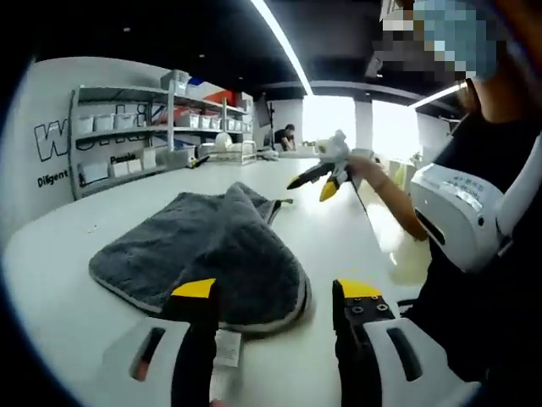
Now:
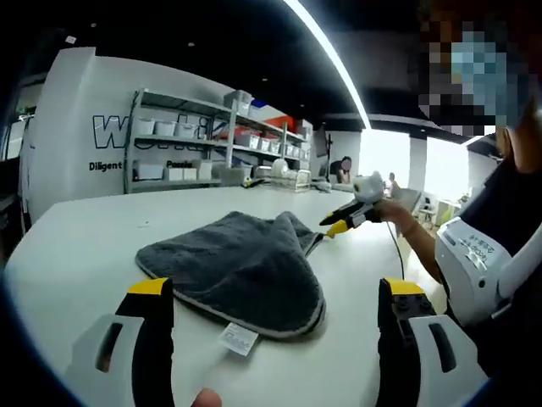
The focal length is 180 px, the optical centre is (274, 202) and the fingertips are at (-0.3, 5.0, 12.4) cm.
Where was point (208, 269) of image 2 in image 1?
[165, 264]
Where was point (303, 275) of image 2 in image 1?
[272, 248]
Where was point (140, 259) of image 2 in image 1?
[93, 269]
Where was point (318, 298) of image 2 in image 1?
[299, 273]
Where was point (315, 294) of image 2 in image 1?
[293, 269]
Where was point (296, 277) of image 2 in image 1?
[265, 252]
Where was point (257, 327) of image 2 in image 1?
[236, 325]
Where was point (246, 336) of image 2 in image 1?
[230, 340]
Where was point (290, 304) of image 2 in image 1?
[266, 288]
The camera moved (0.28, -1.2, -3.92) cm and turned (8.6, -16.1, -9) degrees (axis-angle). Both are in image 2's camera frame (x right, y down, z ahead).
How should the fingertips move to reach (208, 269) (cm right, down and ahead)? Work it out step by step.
Match in image 1: (165, 264)
Lens distortion: too large to triangulate
Depth by eye ≈ 24.3 cm
Right of the camera ≈ -9.8 cm
Down from the camera ≈ 9.9 cm
Offset = (right, down, depth) − fingertips = (-9.8, 9.9, 24.3) − (-0.3, 5.0, 12.4) = (-9.5, 4.9, 11.9) cm
Would the fingertips close on that exact spot? no
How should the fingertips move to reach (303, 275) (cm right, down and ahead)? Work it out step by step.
Match in image 1: (272, 248)
Lens distortion: too large to triangulate
Depth by eye ≈ 20.3 cm
Right of the camera ≈ 3.5 cm
Down from the camera ≈ 8.8 cm
Offset = (right, down, depth) − fingertips = (3.5, 8.8, 20.3) − (-0.3, 5.0, 12.4) = (3.8, 3.8, 7.9) cm
Would the fingertips close on that exact spot? no
